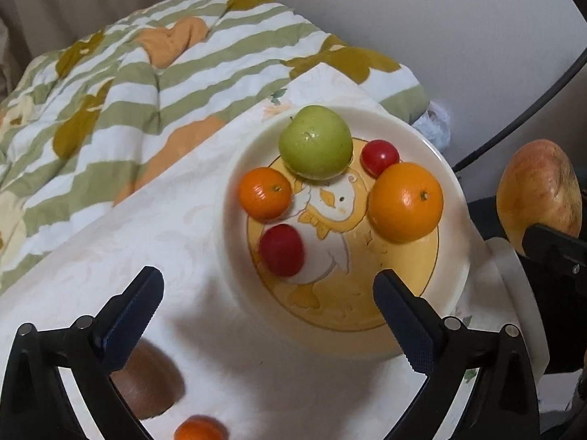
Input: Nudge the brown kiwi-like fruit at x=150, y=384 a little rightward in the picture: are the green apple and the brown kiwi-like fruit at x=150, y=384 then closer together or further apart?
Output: closer together
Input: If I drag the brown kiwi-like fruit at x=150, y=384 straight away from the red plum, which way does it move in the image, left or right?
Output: left
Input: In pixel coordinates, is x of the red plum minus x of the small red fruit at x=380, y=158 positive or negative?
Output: negative
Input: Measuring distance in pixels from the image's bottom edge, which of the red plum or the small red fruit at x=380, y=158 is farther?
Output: the small red fruit
